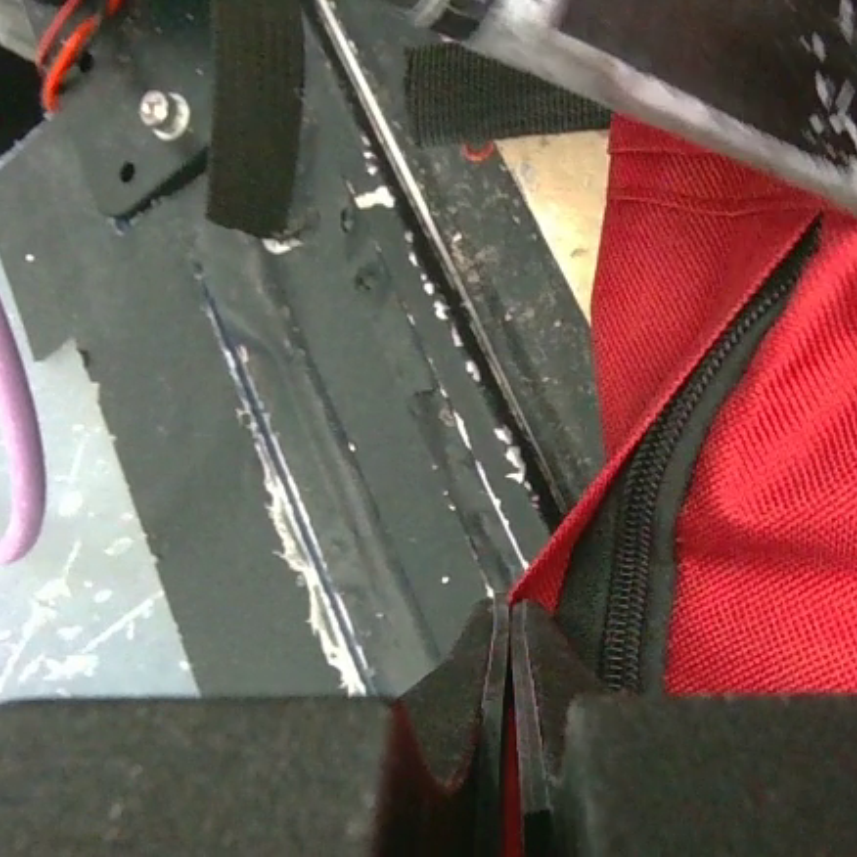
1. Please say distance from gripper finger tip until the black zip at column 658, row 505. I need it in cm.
Looks like 3.2 cm.
